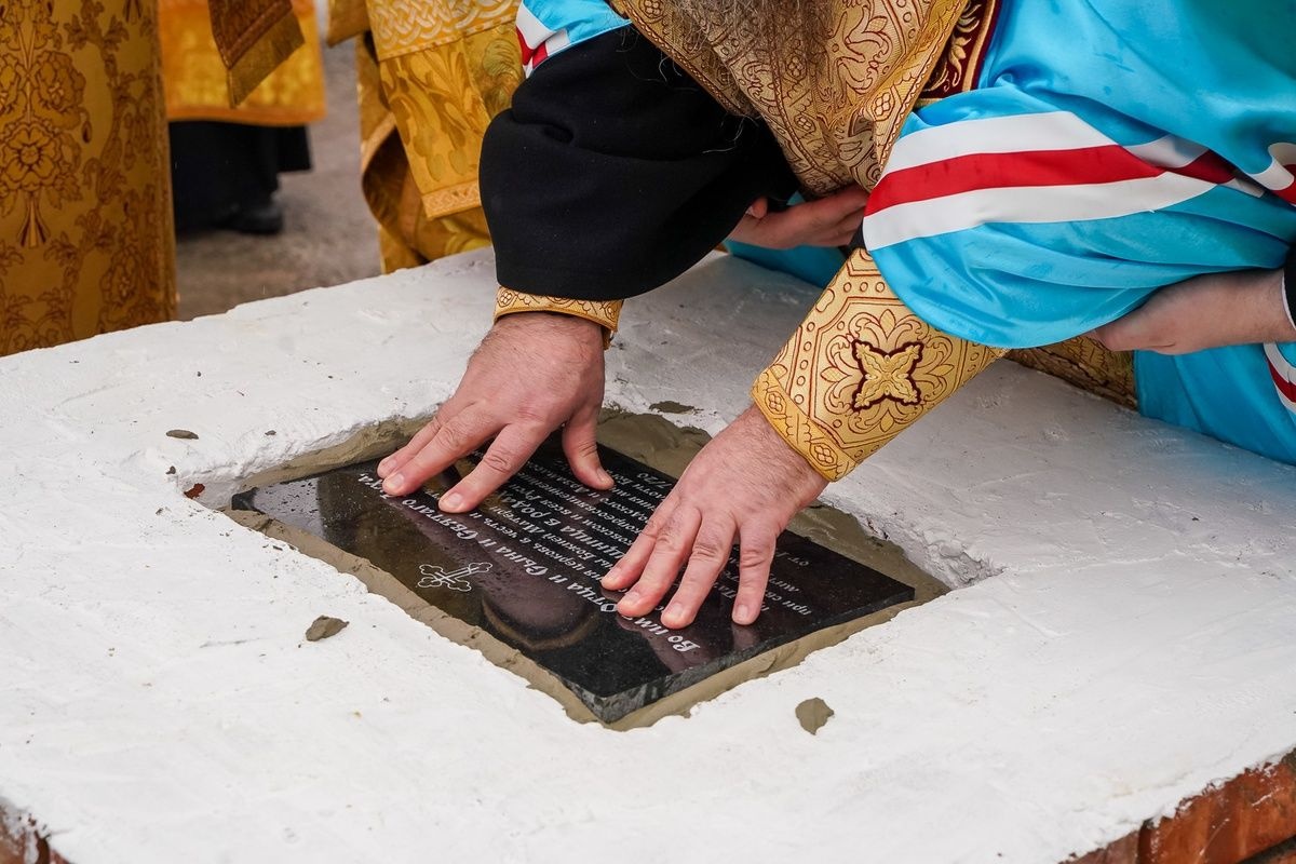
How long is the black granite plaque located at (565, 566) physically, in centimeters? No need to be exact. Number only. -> 55
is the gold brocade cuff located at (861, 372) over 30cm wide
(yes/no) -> no
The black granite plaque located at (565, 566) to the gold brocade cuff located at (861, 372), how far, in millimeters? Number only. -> 283
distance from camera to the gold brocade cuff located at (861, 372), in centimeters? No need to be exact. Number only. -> 184
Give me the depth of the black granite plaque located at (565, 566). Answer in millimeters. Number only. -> 1873
